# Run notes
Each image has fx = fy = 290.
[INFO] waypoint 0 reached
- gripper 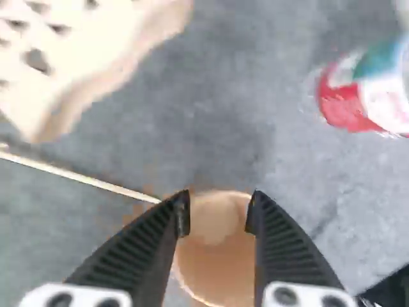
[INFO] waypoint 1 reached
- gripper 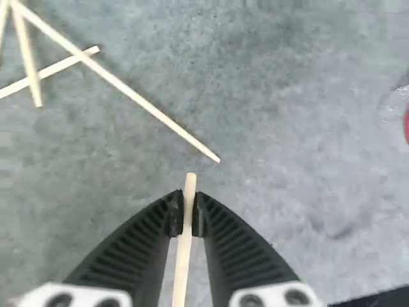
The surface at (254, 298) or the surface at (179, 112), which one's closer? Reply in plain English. Of the surface at (254, 298) and the surface at (179, 112), the one nearer the lens is the surface at (254, 298).
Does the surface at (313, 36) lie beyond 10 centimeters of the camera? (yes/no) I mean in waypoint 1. yes
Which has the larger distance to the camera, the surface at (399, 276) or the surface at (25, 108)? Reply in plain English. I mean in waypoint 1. Between the surface at (399, 276) and the surface at (25, 108), the greater distance from the camera belongs to the surface at (399, 276).
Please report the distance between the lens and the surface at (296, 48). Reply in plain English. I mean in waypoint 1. The distance from the camera to the surface at (296, 48) is 25.2 centimeters.
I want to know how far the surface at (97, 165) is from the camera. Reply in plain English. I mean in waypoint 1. The estimated depth of the surface at (97, 165) from the camera is 24.7 centimeters.
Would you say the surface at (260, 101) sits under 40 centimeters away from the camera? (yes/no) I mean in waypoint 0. yes
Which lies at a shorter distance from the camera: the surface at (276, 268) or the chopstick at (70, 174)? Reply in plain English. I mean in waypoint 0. Comparing how far the surface at (276, 268) and the chopstick at (70, 174) are from the camera, the nearer is the surface at (276, 268).
